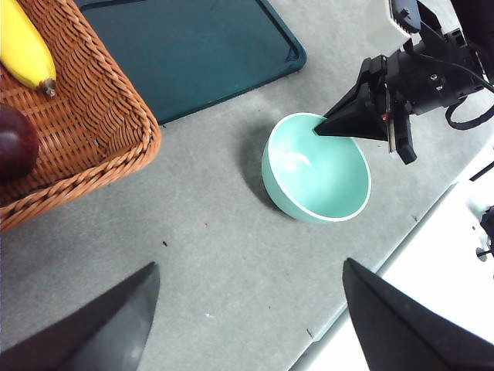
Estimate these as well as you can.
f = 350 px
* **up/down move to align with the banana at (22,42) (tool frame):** Up: 8.1 cm
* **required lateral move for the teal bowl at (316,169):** Right
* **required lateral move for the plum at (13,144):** Left
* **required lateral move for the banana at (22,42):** Left
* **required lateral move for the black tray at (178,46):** Left
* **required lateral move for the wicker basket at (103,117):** Left
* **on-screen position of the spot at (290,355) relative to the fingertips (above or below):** Below
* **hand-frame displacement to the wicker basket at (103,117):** Left: 12.9 cm, up: 2.1 cm, forward: 19.9 cm
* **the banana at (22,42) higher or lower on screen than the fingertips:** Higher
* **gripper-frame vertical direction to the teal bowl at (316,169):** Down
